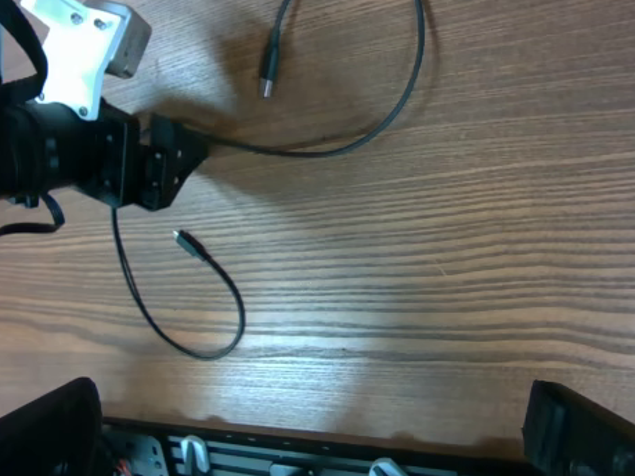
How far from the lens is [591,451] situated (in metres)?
0.075

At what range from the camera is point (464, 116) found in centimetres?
30.5

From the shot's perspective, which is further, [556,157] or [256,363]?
[256,363]

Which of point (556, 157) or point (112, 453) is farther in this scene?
point (112, 453)

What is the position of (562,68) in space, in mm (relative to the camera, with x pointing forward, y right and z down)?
(276, 153, -106)

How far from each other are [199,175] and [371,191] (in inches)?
6.20

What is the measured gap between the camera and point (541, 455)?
9.1cm

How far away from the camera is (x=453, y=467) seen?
0.358m

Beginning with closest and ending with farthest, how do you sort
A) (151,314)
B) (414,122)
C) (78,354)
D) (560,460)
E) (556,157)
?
(560,460), (556,157), (414,122), (151,314), (78,354)

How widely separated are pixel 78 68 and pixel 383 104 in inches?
7.98

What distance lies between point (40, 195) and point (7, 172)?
0.189 ft

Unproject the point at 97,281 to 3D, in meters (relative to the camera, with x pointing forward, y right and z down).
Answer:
(0.483, -0.236, 0.047)

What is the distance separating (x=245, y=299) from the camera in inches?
16.23

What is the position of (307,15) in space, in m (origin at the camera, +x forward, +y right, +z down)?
(0.330, -0.007, -0.164)

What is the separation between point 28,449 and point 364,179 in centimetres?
29.4

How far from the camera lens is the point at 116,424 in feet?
1.656

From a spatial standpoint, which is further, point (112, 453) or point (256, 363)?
point (112, 453)

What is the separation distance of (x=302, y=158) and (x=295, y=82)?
0.191ft

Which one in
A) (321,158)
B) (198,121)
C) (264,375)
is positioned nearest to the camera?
(321,158)

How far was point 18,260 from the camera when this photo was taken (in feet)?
1.727

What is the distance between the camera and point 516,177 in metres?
0.301

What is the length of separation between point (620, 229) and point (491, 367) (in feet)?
0.436

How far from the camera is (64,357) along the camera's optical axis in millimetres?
536
